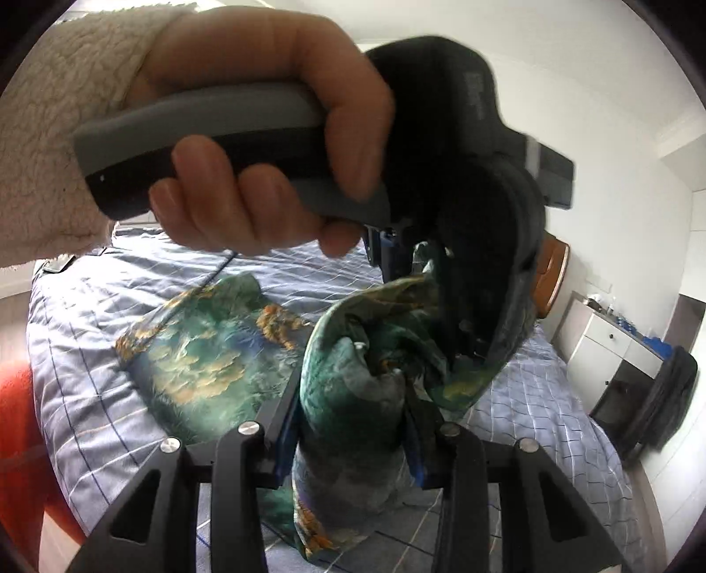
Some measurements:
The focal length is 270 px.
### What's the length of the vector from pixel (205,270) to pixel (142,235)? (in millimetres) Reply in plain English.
As the crow flies, pixel (205,270) to pixel (142,235) is 365 mm.

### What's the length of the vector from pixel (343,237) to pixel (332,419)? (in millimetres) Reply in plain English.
As the crow flies, pixel (343,237) to pixel (332,419) is 64 mm.

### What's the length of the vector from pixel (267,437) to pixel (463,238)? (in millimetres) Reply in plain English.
As the crow flies, pixel (267,437) to pixel (463,238) is 86 mm.

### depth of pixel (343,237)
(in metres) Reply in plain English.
The distance from the camera to pixel (343,237) is 0.093 m.

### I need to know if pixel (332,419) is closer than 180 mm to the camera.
yes

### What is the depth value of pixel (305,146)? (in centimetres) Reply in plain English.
Measured from the camera, pixel (305,146) is 6.8 cm away.

